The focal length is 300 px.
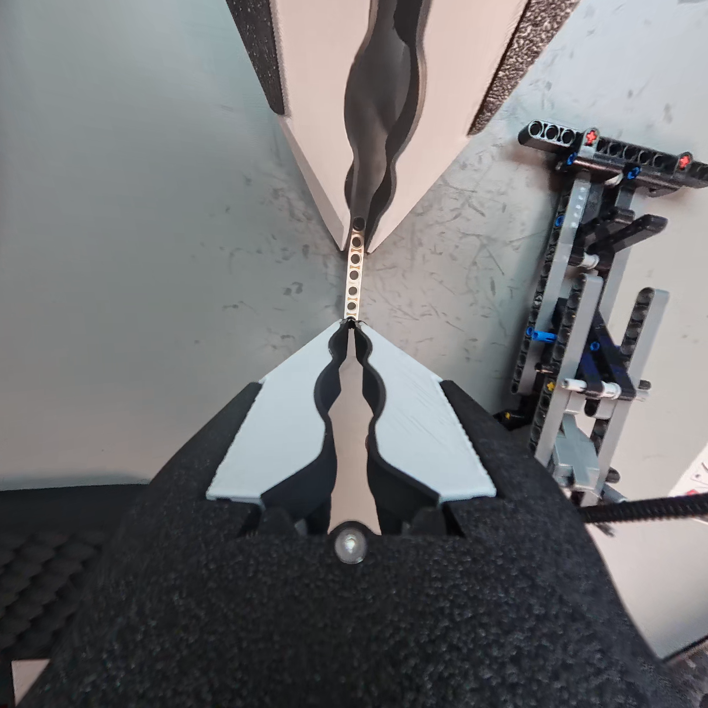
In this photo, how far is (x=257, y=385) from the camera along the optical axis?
94 mm

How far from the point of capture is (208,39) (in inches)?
4.98

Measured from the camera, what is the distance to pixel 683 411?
19.8cm

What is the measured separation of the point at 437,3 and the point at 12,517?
0.983 ft

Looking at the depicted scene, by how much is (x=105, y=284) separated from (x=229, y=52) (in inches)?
4.82

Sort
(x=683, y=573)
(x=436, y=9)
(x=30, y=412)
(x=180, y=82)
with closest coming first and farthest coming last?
(x=436, y=9) → (x=180, y=82) → (x=30, y=412) → (x=683, y=573)

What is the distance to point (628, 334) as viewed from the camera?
139 millimetres

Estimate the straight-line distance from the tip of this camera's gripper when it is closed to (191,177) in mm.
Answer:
105

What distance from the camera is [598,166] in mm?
137

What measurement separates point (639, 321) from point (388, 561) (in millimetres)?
159

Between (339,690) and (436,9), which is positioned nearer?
(339,690)

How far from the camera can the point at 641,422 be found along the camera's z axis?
199 mm

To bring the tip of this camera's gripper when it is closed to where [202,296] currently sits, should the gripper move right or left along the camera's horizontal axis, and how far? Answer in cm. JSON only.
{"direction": "left", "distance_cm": 8.0}

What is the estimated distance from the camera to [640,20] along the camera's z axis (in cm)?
13.4

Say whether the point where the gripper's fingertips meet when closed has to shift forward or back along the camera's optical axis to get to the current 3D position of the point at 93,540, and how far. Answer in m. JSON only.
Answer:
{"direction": "forward", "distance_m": 0.022}

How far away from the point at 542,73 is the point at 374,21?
113mm

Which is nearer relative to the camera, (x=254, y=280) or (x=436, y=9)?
(x=436, y=9)

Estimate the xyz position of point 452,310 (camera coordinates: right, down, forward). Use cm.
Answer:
(5.6, -2.5, 16.9)

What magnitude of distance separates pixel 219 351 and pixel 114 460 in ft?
0.324

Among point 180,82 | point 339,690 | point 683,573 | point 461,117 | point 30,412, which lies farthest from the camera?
point 683,573

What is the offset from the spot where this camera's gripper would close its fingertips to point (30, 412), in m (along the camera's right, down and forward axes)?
(-0.184, 0.048, 0.017)

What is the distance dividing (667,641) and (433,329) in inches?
14.96

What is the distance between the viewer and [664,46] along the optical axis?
137 mm

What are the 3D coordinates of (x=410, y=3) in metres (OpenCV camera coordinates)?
(0.016, -0.097, 0.083)

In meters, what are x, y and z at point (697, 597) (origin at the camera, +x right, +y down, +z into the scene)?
(0.295, 0.210, 0.256)

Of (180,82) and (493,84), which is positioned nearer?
(493,84)

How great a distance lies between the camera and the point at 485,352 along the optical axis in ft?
0.581
